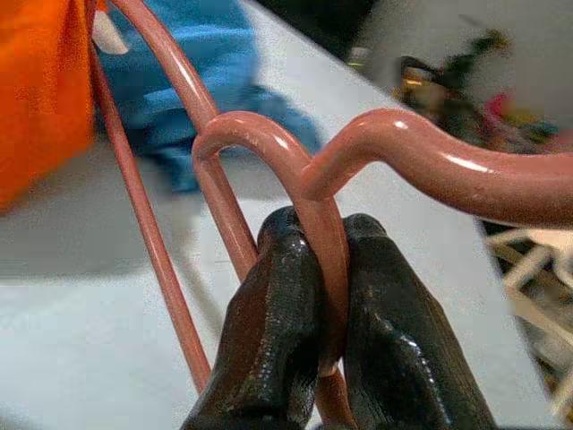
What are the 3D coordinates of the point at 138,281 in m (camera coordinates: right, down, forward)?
(-0.074, 0.035, 0.182)

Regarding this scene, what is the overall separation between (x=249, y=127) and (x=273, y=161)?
0.035ft

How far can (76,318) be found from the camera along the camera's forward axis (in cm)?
15.6

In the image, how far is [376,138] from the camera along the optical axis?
0.06 metres

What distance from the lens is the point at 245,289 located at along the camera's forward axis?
0.214 feet

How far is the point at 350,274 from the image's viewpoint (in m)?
0.07

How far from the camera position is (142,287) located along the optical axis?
7.14 inches

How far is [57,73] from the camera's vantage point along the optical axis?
160 mm

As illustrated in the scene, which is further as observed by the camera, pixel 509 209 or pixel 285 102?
pixel 285 102

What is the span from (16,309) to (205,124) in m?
0.12

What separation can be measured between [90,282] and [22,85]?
91 millimetres

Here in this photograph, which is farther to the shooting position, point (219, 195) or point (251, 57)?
point (251, 57)

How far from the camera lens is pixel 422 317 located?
6.0cm

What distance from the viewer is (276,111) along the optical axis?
0.978 feet

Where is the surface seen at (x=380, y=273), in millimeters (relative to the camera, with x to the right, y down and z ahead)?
(17, 11, 66)

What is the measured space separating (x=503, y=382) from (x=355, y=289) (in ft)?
0.96

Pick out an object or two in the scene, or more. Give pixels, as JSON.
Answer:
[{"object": "hanger", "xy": [269, 142]}]

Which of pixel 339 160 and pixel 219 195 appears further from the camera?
pixel 219 195
